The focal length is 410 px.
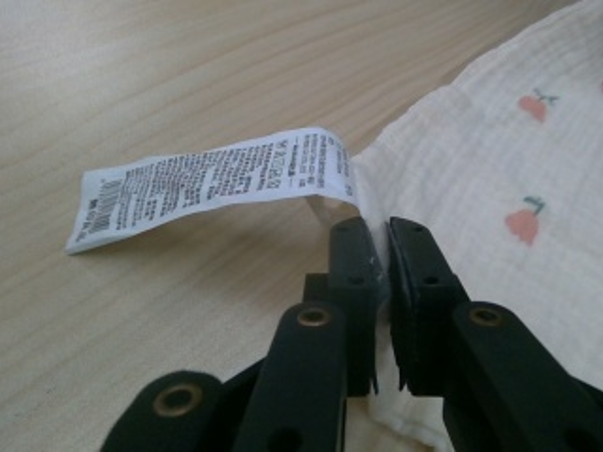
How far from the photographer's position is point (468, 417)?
0.065m

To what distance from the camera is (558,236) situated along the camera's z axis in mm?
156

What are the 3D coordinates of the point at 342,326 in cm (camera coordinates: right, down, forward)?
(0.7, 1.7, 6.9)

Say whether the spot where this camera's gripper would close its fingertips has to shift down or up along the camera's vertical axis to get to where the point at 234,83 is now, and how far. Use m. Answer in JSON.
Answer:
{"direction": "up", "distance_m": 0.067}

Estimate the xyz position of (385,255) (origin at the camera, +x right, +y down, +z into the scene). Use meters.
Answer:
(0.022, 0.008, 0.106)

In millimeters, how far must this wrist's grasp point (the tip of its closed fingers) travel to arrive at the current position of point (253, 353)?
44

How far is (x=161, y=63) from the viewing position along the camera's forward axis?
6.77 inches

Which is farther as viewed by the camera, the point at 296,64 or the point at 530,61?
the point at 530,61

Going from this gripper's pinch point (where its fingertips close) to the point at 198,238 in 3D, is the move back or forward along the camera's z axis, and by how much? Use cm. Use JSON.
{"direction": "forward", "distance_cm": 2.1}

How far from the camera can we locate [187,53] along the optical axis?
0.178 meters

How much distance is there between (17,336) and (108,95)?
0.090 m

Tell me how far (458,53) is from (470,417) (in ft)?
0.694

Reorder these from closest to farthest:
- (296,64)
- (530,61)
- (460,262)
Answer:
(460,262) → (296,64) → (530,61)

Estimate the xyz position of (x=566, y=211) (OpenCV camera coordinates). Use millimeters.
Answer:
(113, -6, 164)

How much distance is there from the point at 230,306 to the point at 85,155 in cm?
7.2

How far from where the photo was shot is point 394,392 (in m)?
0.095

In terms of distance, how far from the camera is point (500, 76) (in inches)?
8.07

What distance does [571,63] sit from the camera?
0.220 m

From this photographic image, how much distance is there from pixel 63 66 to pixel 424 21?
0.186 metres

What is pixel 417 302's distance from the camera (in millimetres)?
75

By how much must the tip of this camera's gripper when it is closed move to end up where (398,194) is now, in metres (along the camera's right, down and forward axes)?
(0.016, -0.019, 0.036)

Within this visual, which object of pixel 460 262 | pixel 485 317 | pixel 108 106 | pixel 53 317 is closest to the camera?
pixel 485 317

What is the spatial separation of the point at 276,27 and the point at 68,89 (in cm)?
9.7

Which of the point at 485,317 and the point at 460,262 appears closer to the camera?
the point at 485,317

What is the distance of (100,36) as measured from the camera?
6.82 inches

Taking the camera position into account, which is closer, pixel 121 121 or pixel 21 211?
pixel 21 211

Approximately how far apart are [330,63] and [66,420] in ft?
0.556
